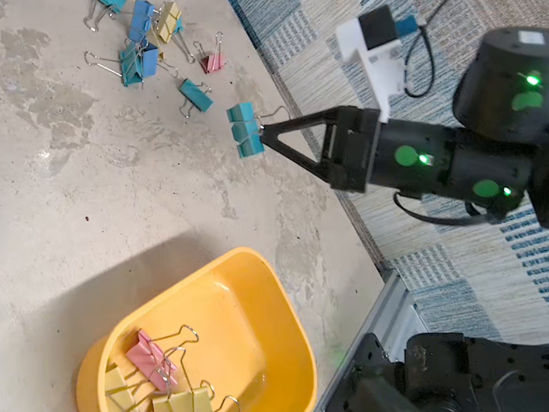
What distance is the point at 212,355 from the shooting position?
1.373 ft

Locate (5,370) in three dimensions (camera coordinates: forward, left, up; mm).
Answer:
(257, 200, -117)

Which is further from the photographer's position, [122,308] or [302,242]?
[302,242]

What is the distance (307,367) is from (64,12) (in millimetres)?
479

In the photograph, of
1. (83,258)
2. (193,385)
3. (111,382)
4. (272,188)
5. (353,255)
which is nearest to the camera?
(111,382)

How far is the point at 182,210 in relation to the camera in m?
0.46

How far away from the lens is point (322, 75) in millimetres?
799

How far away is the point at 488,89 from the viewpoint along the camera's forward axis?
1.045 ft

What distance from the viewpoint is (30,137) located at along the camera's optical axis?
1.086 ft

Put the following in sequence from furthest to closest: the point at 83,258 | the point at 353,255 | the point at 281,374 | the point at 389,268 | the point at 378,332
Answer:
the point at 389,268 → the point at 353,255 → the point at 378,332 → the point at 281,374 → the point at 83,258

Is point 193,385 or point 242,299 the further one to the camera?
point 242,299

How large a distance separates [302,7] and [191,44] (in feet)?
0.91

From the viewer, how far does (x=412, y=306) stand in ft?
2.76

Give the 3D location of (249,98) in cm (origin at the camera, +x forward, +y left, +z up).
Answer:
(68.3, 4.9, 17.9)

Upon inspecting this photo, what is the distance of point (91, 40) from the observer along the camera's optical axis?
43.9 centimetres

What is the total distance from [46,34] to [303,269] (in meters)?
0.46

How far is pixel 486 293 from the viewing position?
2.605 feet

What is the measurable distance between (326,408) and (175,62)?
486 mm

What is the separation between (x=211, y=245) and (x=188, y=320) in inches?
3.87

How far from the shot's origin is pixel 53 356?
289 millimetres

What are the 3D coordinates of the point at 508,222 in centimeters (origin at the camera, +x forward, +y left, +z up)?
(74.6, -36.0, -2.0)

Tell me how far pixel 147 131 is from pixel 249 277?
20.8 cm

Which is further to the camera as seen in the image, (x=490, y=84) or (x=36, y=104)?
(x=36, y=104)
